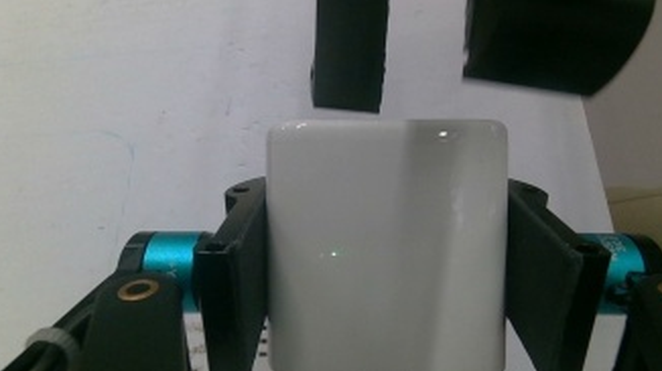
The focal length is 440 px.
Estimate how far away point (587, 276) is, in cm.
6.2
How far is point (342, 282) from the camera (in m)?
0.080
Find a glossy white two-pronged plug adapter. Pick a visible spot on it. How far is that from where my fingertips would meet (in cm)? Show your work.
Where the fingertips would meet: pixel (378, 236), depth ≈ 11.4 cm
Glossy white two-pronged plug adapter: pixel (386, 189), depth ≈ 7.9 cm
Ahead = object depth - fingertip depth = 7.9 - 11.4 = -3.5 cm
Right of the fingertips ≈ -0.1 cm
Down from the fingertips ≈ -1.1 cm
Total distance = √(ahead² + right² + down²) = √((-3.5)² + (-0.1)² + (-1.1)²) = 3.7 cm
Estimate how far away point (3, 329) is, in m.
0.263
